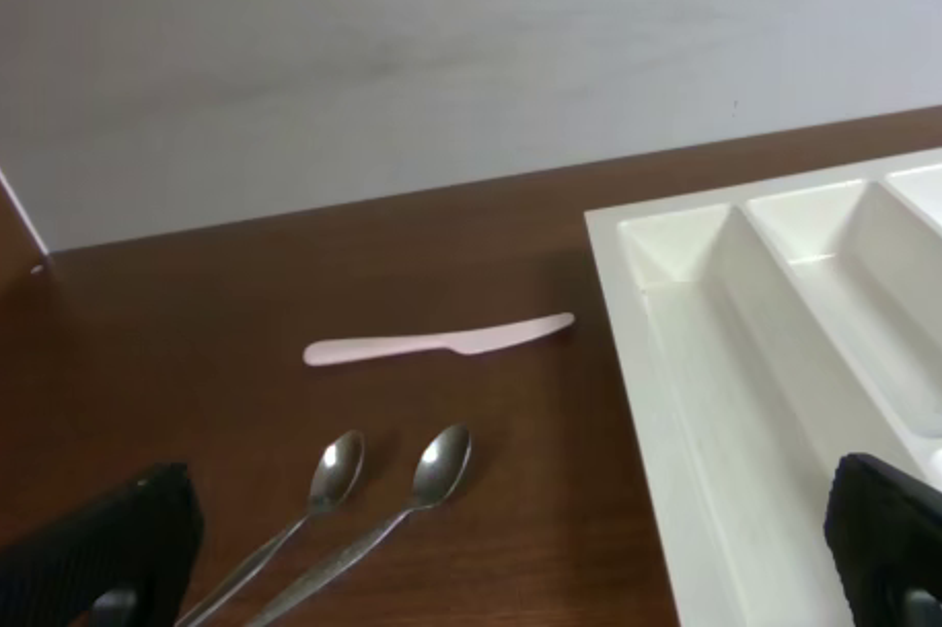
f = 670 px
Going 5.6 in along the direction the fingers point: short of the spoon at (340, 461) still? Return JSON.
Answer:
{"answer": true}
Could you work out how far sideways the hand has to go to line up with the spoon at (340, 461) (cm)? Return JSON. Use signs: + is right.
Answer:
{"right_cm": -8.8}
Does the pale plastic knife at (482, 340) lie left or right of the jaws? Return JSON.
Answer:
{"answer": "left"}
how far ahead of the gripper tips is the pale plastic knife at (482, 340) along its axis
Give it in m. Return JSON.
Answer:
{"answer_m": 0.277}
